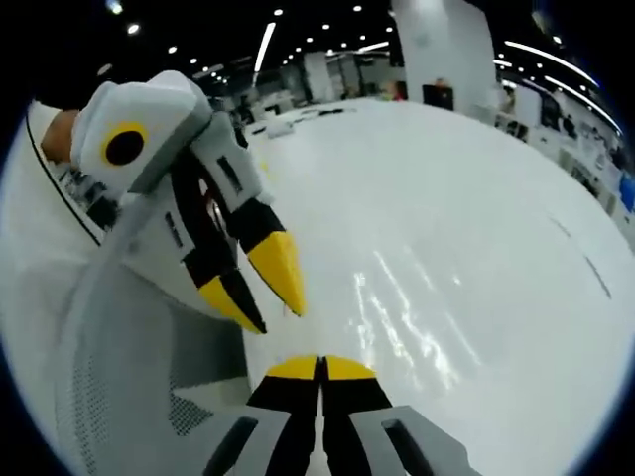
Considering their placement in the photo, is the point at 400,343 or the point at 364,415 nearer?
the point at 364,415

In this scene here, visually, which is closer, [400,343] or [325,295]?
[400,343]

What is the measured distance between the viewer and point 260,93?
3.334m

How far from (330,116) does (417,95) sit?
225.1 cm

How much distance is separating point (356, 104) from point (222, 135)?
1.459 metres

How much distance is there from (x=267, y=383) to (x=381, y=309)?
6.10 inches

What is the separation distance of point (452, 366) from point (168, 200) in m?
0.264

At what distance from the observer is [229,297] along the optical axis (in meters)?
0.121

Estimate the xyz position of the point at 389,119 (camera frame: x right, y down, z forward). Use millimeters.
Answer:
(306, -573, 737)

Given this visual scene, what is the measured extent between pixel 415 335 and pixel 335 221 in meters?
0.196

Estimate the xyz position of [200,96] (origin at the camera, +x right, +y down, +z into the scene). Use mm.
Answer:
(-69, -92, 84)

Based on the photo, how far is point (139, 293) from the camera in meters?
0.192

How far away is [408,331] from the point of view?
179 millimetres

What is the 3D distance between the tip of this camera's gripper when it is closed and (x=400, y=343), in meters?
0.085

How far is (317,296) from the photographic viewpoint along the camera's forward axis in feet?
0.746

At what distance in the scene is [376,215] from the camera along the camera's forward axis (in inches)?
11.90

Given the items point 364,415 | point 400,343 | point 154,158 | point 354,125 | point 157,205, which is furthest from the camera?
point 354,125

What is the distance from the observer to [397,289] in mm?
214

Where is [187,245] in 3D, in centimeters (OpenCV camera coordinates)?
(-8.4, -0.4, 11.5)

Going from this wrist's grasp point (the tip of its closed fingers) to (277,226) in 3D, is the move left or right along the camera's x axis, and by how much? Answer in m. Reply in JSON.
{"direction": "left", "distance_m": 0.034}

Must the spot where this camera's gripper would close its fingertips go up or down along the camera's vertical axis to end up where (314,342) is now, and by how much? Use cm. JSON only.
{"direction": "down", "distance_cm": 3.2}

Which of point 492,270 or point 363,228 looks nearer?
point 492,270

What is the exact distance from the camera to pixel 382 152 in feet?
1.546

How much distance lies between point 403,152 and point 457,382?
503 mm

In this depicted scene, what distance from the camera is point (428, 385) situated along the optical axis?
13.8 centimetres

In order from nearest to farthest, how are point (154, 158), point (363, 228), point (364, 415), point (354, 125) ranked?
point (364, 415) → point (154, 158) → point (363, 228) → point (354, 125)

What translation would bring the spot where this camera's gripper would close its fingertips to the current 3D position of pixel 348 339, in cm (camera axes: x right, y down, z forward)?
(1.8, 2.8, 5.9)
